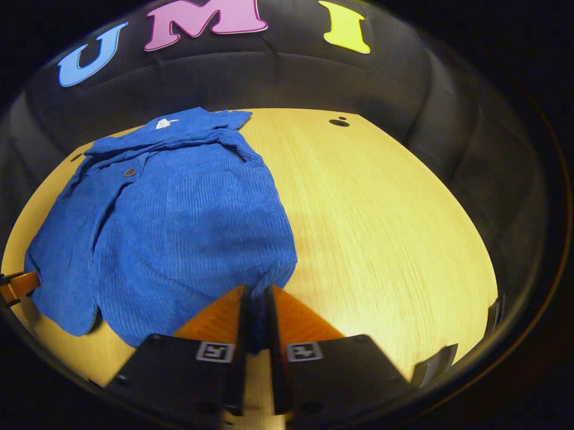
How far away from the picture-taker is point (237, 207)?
18.9 cm

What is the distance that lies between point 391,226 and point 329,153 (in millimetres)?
177

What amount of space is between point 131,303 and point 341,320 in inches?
6.89

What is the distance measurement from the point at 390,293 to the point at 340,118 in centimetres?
53.0

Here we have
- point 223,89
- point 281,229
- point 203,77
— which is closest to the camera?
point 281,229

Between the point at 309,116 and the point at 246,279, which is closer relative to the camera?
the point at 246,279

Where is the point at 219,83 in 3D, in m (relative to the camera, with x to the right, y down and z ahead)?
(-0.175, -0.443, 0.415)

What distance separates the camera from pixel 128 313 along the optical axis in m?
0.095

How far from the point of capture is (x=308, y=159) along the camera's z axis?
289 mm

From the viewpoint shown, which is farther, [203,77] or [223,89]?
[223,89]

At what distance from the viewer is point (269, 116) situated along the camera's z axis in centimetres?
45.4

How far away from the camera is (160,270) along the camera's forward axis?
0.134m

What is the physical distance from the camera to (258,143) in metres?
0.324

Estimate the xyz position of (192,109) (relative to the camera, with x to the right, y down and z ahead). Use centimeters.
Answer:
(-25.5, -35.1, 42.7)

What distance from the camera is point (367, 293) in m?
0.147

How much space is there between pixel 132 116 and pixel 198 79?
0.924ft

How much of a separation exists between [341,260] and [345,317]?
5.9 cm

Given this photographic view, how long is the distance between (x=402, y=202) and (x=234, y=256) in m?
0.230

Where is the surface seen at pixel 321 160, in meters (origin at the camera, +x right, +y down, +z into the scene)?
(0.057, -0.095, 0.289)

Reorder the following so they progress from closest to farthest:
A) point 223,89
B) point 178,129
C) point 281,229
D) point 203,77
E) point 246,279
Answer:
point 246,279 → point 281,229 → point 178,129 → point 203,77 → point 223,89

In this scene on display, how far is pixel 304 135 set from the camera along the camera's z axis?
363 mm

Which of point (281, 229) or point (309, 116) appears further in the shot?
point (309, 116)

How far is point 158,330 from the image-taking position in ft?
0.313
